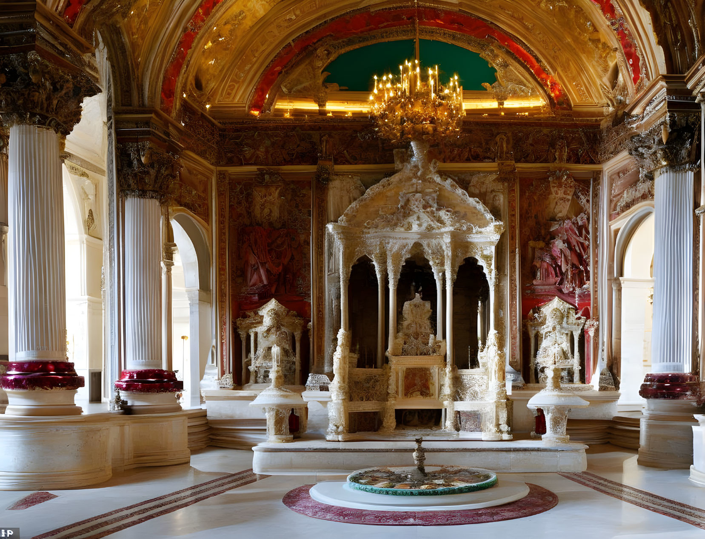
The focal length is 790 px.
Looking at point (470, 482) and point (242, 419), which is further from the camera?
point (242, 419)

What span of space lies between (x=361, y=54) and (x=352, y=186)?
9.55 feet

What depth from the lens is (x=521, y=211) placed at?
54.1ft

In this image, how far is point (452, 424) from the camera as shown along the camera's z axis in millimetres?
14062

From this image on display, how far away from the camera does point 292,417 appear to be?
14312 mm

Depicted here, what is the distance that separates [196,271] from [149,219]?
3.28 meters

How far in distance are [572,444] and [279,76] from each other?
983cm

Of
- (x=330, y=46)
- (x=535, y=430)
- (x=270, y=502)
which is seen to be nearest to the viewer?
(x=270, y=502)

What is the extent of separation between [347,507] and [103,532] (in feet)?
8.23

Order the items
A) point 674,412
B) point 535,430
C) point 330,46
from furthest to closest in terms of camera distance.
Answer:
point 330,46 > point 535,430 > point 674,412

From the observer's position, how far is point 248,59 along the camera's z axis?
54.2 feet

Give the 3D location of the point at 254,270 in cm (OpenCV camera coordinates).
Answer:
(-205, 2, 1648)

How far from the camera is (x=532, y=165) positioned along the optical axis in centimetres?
1648

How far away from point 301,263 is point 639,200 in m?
6.80

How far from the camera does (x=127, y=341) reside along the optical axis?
13.0 meters

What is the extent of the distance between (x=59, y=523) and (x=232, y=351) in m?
8.75

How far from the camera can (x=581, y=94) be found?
16547 millimetres

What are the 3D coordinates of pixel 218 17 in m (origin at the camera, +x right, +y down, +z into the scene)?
(-2.46, -4.62, 14.40)

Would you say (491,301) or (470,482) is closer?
(470,482)

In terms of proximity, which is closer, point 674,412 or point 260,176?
point 674,412

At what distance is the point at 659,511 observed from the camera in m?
8.20

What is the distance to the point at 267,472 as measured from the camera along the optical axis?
11219 mm

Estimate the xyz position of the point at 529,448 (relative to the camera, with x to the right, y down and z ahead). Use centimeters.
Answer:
(254, 258, 1132)
